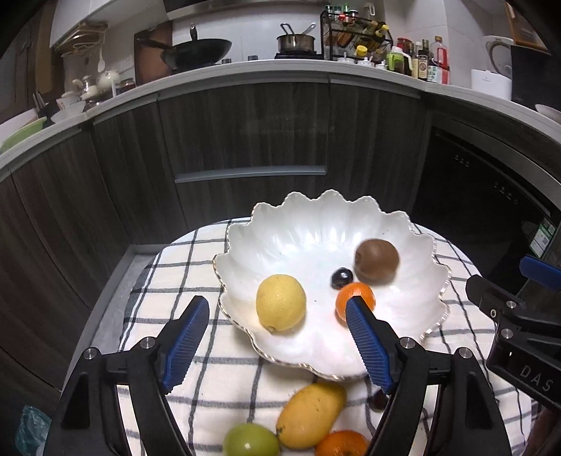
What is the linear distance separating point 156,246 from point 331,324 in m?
1.042

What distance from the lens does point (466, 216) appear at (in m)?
0.508

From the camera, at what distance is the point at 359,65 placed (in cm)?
54.1

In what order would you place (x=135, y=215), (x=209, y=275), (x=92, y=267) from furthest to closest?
1. (x=135, y=215)
2. (x=92, y=267)
3. (x=209, y=275)

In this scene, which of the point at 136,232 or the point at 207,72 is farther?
the point at 136,232

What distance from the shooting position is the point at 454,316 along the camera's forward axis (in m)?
0.224

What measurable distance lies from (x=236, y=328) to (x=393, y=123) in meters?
0.815

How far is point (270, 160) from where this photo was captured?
0.776 m

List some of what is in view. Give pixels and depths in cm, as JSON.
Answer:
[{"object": "mandarin", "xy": [355, 289], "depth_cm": 23.0}, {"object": "mango", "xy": [310, 413], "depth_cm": 13.5}, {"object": "lemon", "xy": [280, 302], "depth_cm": 21.1}, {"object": "kiwi", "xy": [376, 261], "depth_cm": 25.8}, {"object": "white scalloped bowl", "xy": [315, 226], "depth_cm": 35.7}, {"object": "small dark plum", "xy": [342, 277], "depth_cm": 27.0}]

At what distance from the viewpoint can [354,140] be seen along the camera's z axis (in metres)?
0.720

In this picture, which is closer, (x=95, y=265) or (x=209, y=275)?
(x=209, y=275)

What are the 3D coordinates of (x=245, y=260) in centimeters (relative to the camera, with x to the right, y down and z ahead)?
(-4.7, 4.3, 28.7)

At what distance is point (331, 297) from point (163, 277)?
0.251m

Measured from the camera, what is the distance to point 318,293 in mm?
275

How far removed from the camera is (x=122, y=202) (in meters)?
0.839

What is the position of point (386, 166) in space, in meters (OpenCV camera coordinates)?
(0.416, -0.247, 0.775)

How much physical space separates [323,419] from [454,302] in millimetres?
259

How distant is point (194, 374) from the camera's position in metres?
0.188
